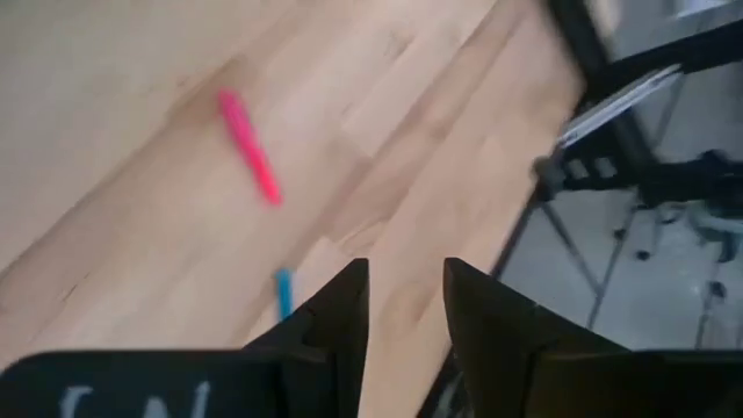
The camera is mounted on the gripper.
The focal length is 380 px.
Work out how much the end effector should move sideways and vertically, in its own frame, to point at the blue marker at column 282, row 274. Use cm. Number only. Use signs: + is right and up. -8.3, -9.0
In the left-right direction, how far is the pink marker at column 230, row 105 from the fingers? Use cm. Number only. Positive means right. -11.4
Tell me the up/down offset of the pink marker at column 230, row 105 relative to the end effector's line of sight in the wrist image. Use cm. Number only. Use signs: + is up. +3.6
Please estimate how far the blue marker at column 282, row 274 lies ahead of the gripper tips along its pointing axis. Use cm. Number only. 16.3
